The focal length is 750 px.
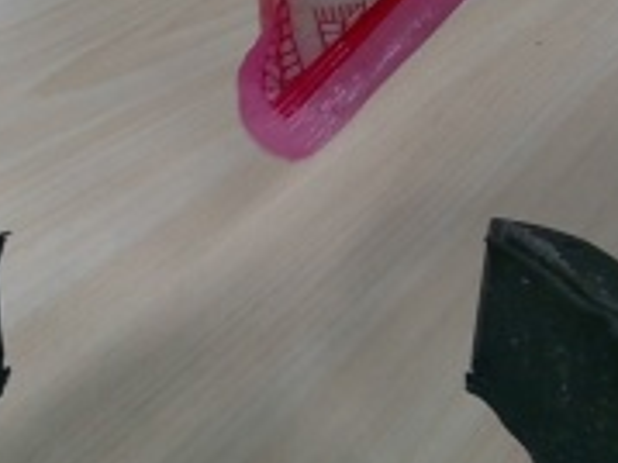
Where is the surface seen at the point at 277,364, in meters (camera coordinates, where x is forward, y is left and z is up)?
(0.158, 0.007, -0.028)

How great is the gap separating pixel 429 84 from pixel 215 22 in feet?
0.245

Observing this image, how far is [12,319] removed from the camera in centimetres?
15.6

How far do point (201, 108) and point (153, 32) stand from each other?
0.151 ft

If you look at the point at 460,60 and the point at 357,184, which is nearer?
the point at 357,184

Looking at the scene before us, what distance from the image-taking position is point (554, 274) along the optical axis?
92 millimetres

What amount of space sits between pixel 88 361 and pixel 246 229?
2.08 inches

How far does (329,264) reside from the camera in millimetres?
180

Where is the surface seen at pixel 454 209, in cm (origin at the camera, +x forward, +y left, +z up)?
(19.9, -3.6, 0.6)

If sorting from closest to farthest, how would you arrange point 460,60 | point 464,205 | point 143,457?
1. point 143,457
2. point 464,205
3. point 460,60

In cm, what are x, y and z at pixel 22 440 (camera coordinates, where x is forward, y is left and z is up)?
(13.6, 5.4, -4.0)

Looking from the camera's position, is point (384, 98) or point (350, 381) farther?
point (384, 98)

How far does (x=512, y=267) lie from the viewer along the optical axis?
97 millimetres

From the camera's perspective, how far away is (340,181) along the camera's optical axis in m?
0.202

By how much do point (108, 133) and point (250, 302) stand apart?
0.072m

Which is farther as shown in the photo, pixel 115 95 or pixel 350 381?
pixel 115 95

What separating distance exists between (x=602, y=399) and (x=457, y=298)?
0.094 metres

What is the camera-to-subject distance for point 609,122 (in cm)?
23.5

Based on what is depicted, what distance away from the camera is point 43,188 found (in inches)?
7.32

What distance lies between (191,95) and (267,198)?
5.0 centimetres

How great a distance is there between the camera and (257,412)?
0.149 m

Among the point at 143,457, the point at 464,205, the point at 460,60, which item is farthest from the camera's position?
the point at 460,60

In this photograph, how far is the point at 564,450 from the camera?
0.089m
